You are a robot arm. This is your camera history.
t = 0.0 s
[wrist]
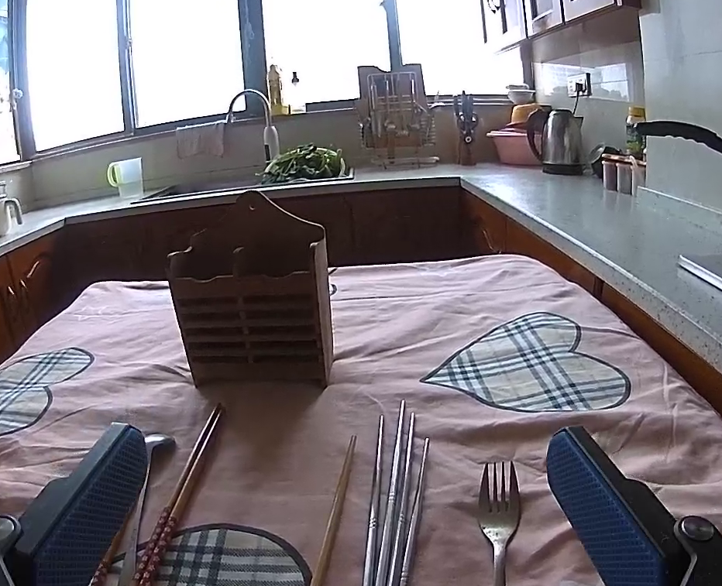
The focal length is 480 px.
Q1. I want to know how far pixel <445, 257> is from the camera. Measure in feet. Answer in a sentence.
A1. Along the camera's viewing axis, pixel <445, 257> is 5.1 ft out.

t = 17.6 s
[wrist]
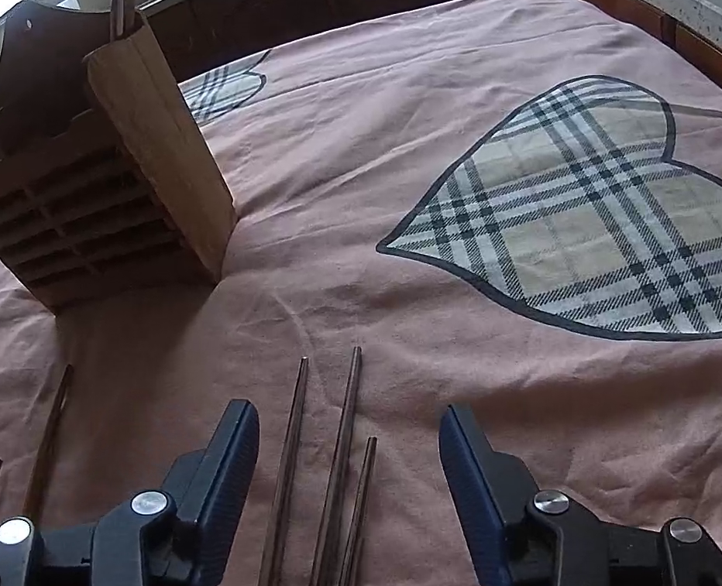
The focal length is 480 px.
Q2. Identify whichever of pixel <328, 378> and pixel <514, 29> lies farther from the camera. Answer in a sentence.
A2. Ranking pixel <328, 378> and pixel <514, 29> by depth, the farther comes out as pixel <514, 29>.

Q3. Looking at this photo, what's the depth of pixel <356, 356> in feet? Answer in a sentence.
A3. Along the camera's viewing axis, pixel <356, 356> is 0.6 ft out.

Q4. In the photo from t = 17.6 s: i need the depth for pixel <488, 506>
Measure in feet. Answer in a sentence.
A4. Seen from the camera, pixel <488, 506> lies at a depth of 0.3 ft.

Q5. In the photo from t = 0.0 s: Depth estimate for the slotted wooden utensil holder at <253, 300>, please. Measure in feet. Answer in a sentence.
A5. The camera's distance to the slotted wooden utensil holder at <253, 300> comes out to 1.4 ft.

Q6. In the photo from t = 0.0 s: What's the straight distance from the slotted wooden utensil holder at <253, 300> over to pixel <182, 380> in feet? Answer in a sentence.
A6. The slotted wooden utensil holder at <253, 300> and pixel <182, 380> are 0.4 ft apart.

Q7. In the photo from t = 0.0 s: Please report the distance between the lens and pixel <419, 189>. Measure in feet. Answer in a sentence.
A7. Seen from the camera, pixel <419, 189> lies at a depth of 4.9 ft.

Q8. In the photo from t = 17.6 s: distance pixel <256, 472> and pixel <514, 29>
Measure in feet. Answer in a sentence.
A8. The distance separating pixel <256, 472> and pixel <514, 29> is roughly 1.3 ft.

